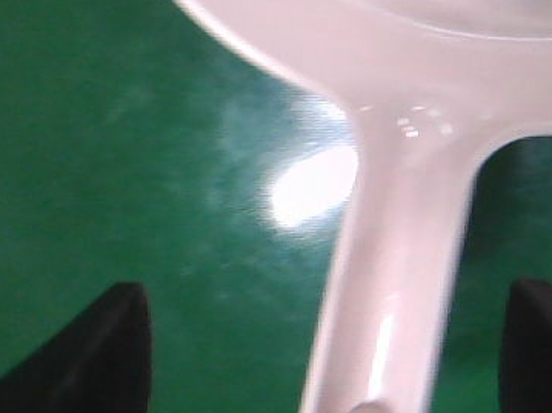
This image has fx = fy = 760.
Find the distance between point (x=56, y=31) and the camera. Measure in mm.
Approx. 290 millimetres
Please compute the straight-line distance between point (x=48, y=79) and point (x=56, y=31). Measure in mm.
Approx. 19 millimetres
Not the pixel distance, the real one: how far is point (x=265, y=335) from point (x=234, y=304), in mm?
Approx. 16 millimetres
How distant is point (x=96, y=169) from point (x=57, y=138), in mm?
Approx. 20 millimetres
How far does the camera sit from point (x=96, y=169), in mm?
Approx. 303 millimetres
Tell me how far into the scene point (x=234, y=304) sits, measured from the camera. Measure in mm.
Approx. 296 millimetres
Tell me the distance from the camera to point (x=57, y=138). Measure in mm.
Approx. 305 millimetres
Estimate the camera's range to point (x=272, y=161). Measure in mm.
Approx. 272 millimetres
